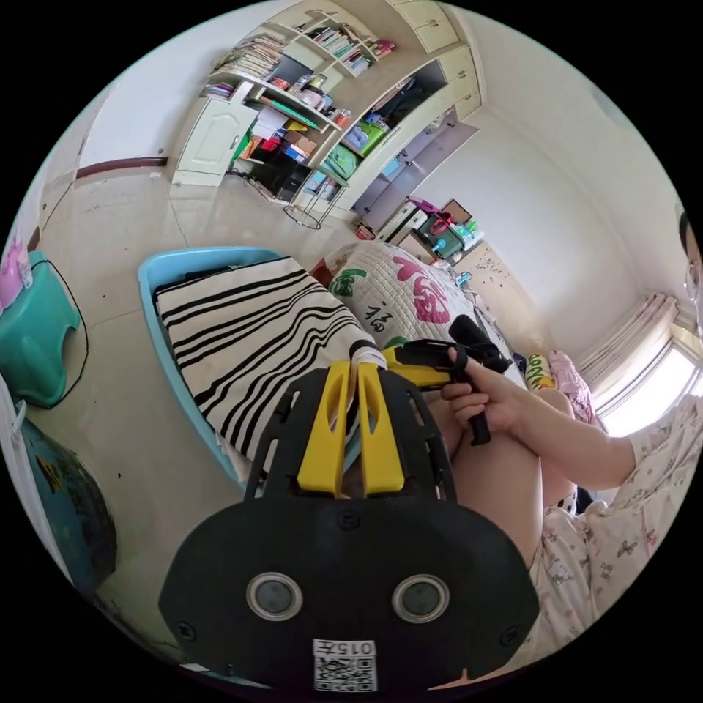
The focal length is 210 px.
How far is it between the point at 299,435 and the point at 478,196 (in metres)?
3.87

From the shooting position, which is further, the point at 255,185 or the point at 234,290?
the point at 255,185

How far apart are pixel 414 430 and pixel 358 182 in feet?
11.17

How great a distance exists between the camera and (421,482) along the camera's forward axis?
6.0 centimetres

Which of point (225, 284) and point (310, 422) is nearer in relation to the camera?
point (310, 422)

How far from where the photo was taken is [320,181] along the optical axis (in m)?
2.10

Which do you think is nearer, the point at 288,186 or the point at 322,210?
the point at 288,186

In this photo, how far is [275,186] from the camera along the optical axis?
67.72 inches

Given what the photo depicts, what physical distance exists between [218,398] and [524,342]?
12.198 ft

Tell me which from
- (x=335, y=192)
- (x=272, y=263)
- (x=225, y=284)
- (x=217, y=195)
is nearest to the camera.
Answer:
(x=225, y=284)

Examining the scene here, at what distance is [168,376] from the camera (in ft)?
0.83

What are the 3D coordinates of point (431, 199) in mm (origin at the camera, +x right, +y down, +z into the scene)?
(1251, -2554, 2581)

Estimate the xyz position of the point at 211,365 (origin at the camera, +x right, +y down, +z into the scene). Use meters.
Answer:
(-0.250, 0.012, 0.311)

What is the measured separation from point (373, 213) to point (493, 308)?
2.54 metres

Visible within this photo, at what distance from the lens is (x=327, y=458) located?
0.07 metres

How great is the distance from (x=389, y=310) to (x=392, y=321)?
2.8 cm

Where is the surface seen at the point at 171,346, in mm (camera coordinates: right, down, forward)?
(-338, -23, 293)

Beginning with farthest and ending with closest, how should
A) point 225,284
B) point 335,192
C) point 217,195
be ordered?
1. point 335,192
2. point 217,195
3. point 225,284

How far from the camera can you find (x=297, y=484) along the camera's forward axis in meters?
0.06

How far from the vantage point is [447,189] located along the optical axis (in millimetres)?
2397

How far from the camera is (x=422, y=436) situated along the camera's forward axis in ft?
0.25

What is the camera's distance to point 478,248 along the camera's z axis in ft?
8.33

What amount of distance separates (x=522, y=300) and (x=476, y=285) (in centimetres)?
79.0
